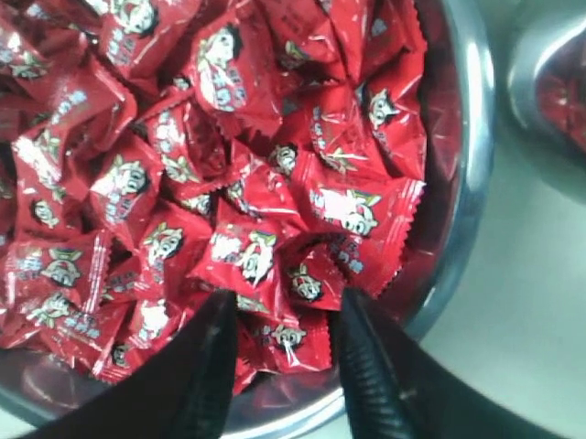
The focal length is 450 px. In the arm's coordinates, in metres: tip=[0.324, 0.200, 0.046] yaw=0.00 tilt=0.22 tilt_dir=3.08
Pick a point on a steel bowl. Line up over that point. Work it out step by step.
Steel bowl: pixel (281, 407)
Spot straight below the gripper: (314, 251)
Gap right in the picture ~ -0.007 m
Gap up in the picture ~ -0.057 m
Picture right, in the arm's axes = (cos(yaw), sin(yaw)) = (cos(0.00), sin(0.00)) = (1.000, 0.000)
Picture up, in the arm's axes = (-sin(yaw), cos(yaw)) = (0.000, 1.000)
Move = gap right * picture right + gap up * picture up = -0.007 * (1.000, 0.000) + (-0.057) * (0.000, 1.000) = (-0.007, -0.057) m
New position = tip + move = (0.324, 0.200) + (-0.007, -0.057) = (0.317, 0.143) m
Distance to move = sqrt((-0.007)**2 + (-0.057)**2) = 0.057 m
Lined up before the move (within 0.02 m)? 0.057 >= 0.02, so no
